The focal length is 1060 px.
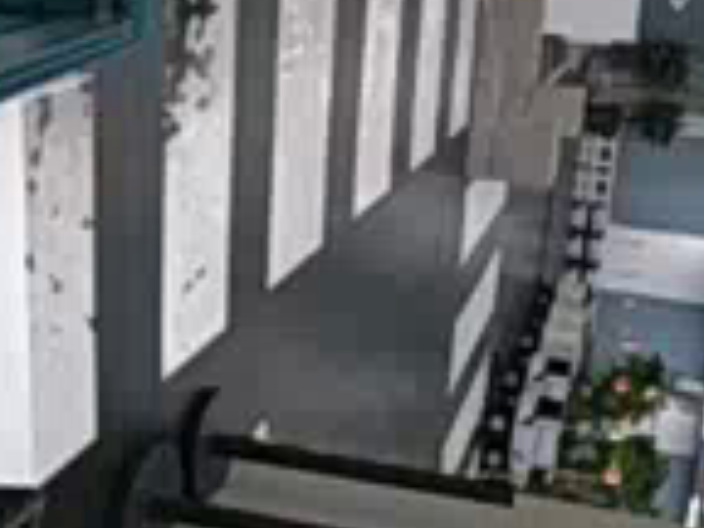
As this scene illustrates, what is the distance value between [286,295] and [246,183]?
627 millimetres

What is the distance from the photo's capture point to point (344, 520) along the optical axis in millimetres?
3197

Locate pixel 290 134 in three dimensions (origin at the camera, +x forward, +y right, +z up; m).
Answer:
(3.387, -0.188, 0.415)

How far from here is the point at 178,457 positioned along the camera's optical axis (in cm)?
281.2

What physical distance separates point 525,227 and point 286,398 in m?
7.21

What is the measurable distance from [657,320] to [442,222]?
857.7 centimetres

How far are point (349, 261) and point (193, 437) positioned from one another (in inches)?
59.88

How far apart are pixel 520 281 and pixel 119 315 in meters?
8.55

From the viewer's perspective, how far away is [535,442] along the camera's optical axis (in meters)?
9.68

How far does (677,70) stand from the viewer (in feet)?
43.26

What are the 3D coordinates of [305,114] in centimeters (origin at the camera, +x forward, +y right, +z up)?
(350.0, -14.6, 49.4)

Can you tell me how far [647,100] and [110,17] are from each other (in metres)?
13.69

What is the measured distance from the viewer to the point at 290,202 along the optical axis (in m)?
3.49

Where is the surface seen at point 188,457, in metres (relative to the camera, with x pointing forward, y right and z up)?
(2.944, -0.440, -0.525)

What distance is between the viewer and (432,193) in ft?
18.91

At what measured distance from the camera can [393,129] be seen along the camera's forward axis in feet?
15.28

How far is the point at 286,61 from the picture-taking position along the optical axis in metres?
3.25

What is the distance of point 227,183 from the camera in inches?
115.93
